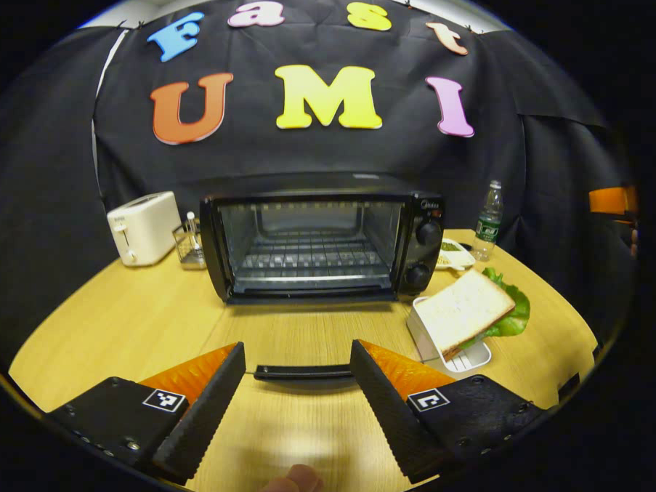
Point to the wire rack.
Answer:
(311, 258)

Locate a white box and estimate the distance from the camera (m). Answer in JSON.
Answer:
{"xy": [423, 339], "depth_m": 0.259}

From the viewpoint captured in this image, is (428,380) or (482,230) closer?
(428,380)

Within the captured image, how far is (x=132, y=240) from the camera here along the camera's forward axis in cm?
40.3

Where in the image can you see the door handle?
(304, 372)

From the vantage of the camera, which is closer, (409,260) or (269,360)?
(269,360)

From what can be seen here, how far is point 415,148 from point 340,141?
26.9 cm

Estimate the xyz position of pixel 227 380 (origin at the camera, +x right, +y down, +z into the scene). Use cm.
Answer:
(-5.1, 8.2, 9.5)

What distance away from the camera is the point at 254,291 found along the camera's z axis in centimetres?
34.8

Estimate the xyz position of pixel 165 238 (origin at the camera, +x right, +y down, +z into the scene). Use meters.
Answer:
(-0.427, -0.023, 0.504)

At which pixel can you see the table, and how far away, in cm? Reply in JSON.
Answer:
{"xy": [129, 331], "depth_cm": 25.2}

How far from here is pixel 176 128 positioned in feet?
1.839

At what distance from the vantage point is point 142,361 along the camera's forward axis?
20.5 centimetres

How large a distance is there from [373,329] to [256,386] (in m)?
0.185

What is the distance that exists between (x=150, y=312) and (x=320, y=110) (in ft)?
2.539

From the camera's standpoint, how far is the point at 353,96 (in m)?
0.622

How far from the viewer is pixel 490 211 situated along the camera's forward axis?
446mm

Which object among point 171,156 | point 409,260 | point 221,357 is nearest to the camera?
point 221,357

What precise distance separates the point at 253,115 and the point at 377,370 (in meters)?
0.781

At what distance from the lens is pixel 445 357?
0.227m

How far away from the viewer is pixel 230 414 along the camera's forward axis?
17.0cm

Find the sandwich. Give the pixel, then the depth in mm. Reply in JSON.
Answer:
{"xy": [467, 312], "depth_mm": 243}
